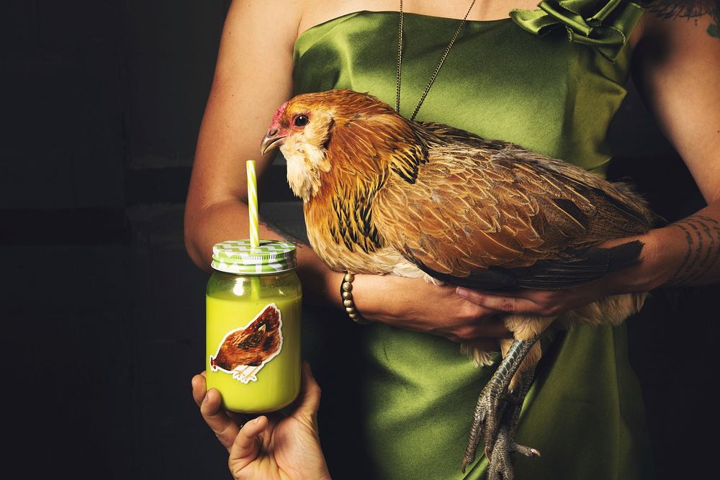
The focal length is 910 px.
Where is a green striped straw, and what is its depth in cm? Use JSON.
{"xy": [253, 204], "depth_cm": 74.8}
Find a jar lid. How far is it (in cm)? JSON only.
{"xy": [253, 257], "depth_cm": 72.9}
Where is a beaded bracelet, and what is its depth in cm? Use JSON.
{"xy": [349, 299], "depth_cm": 81.5}
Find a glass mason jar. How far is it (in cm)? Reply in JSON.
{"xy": [254, 326], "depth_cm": 73.6}
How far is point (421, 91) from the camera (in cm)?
87.9
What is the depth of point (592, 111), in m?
0.894
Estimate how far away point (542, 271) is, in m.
0.761
